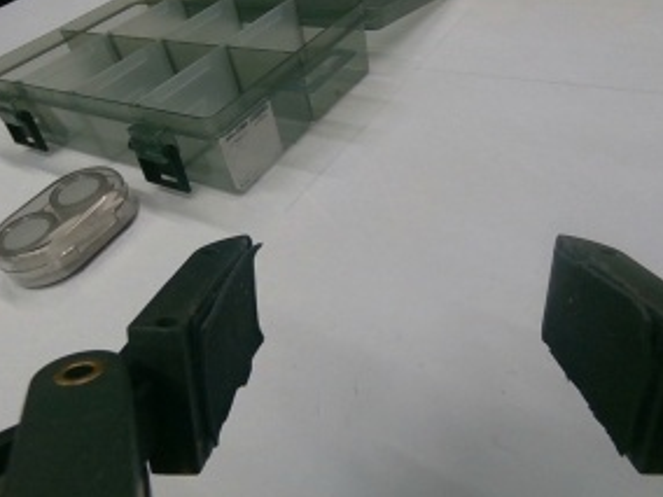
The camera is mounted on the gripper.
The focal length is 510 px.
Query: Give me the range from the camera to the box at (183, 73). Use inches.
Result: Somewhere near 9.8 in.
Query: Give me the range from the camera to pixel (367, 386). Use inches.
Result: Somewhere near 6.2 in.
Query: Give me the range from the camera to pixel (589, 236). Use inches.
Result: Somewhere near 7.2 in.
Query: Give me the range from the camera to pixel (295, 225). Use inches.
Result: Somewhere near 8.6 in.
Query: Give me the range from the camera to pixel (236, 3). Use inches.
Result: Somewhere near 12.7 in.
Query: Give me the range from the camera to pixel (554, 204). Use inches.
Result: Somewhere near 7.8 in.
